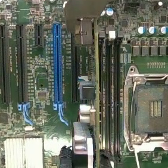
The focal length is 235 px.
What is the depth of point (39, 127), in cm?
27.9
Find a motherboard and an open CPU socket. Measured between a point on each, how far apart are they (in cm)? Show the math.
Motherboard: at (37, 89), depth ≈ 27.6 cm
Open CPU socket: at (157, 109), depth ≈ 28.0 cm
Difference in the image plane ≈ 14.5 cm
Depth difference = 28.0 − 27.6 = 0.4 cm
Distance = √(difference in the image plane² + depth difference²) = √(14.5² + 0.4²) = 14.5 cm
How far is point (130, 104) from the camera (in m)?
0.279
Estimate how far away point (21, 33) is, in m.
0.267
